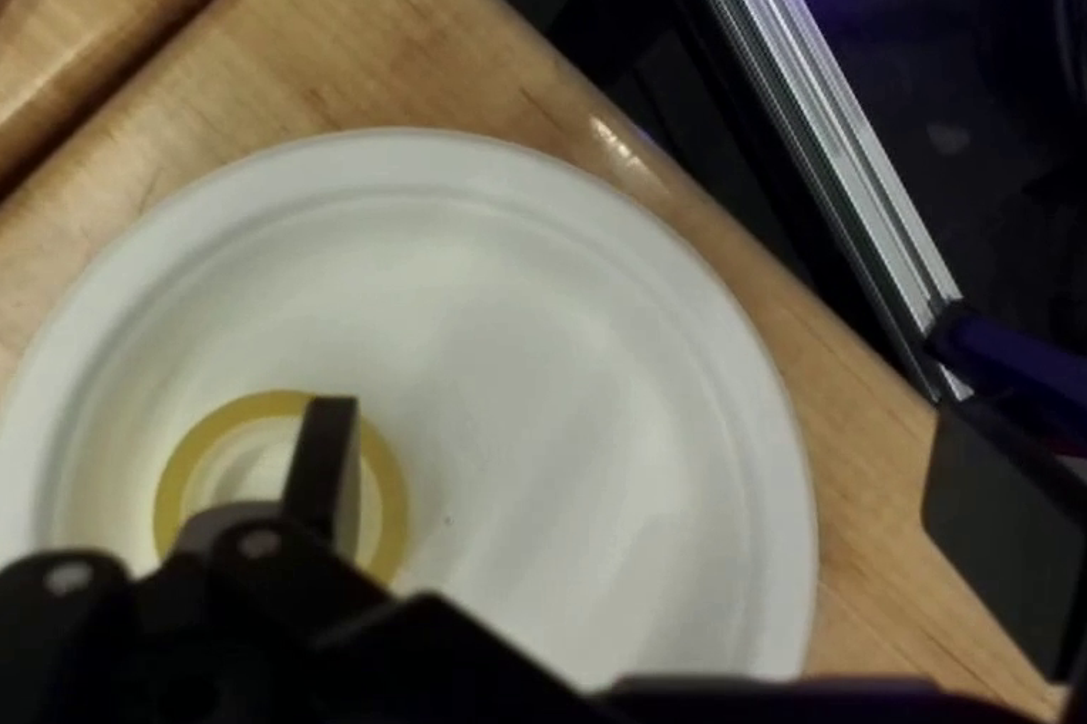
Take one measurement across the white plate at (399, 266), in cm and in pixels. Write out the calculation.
Real size: about 14.4 cm
Edges: (38, 334), (803, 455)
Size in pixels = sqrt((803 - 38)^2 + (455 - 334)^2) = 775 px
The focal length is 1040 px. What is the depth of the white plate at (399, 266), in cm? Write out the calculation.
Depth = focal length * real size / size in pixels = 1040 * 14.4 / 775 = 19.3 cm
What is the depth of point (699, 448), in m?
0.20
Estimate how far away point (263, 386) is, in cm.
20.2
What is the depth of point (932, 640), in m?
0.23
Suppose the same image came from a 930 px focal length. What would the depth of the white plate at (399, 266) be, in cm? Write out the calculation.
Depth = focal length * real size / size in pixels = 930 * 14.4 / 775 = 17.3 cm
